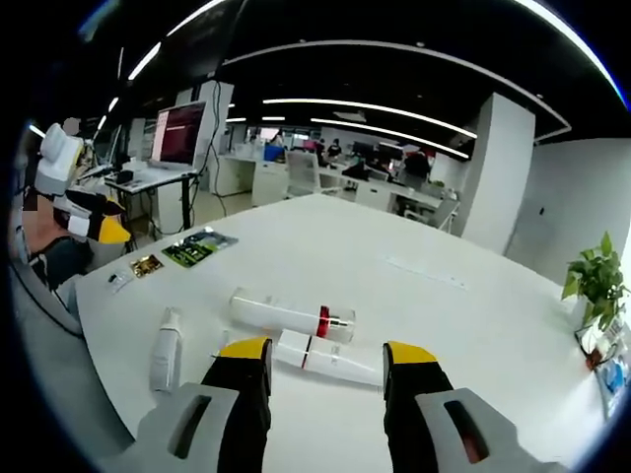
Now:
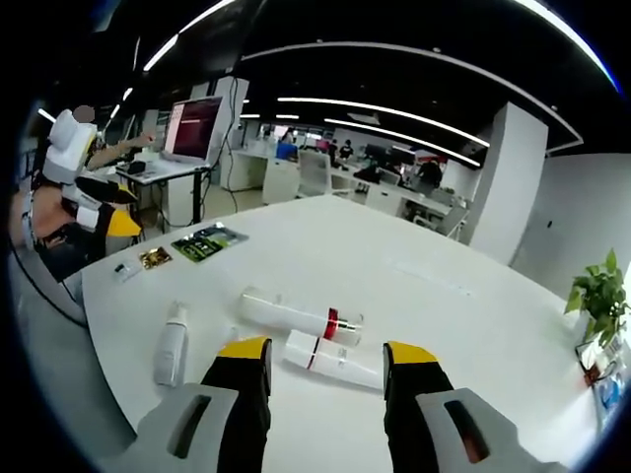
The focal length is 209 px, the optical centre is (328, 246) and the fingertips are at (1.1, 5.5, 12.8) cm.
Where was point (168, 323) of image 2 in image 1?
[161, 329]
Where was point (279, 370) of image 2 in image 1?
[274, 370]
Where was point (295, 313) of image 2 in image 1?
[286, 313]
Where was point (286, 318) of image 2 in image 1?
[277, 318]
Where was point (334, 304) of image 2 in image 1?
[325, 301]
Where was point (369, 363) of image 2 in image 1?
[363, 359]
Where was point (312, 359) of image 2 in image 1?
[305, 357]
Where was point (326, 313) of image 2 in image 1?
[318, 311]
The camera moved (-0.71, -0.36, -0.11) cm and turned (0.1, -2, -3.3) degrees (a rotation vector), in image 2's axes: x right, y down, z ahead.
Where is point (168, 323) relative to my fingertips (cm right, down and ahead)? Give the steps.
In image 1: (161, 329)
Lens distortion: too large to triangulate
Depth by eye ≈ 18.1 cm
Right of the camera ≈ -19.1 cm
Down from the camera ≈ 9.2 cm
From the fingertips = (right, down, depth) − fingertips = (-19.1, 9.2, 18.1) − (1.1, 5.5, 12.8) = (-20.2, 3.7, 5.3) cm
Between the fingers? no
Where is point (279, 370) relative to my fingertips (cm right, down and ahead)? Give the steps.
In image 1: (274, 370)
Lens distortion: too large to triangulate
Depth by eye ≈ 20.5 cm
Right of the camera ≈ -5.6 cm
Down from the camera ≈ 14.2 cm
From the fingertips = (right, down, depth) − fingertips = (-5.6, 14.2, 20.5) − (1.1, 5.5, 12.8) = (-6.7, 8.7, 7.7) cm
Between the fingers? no
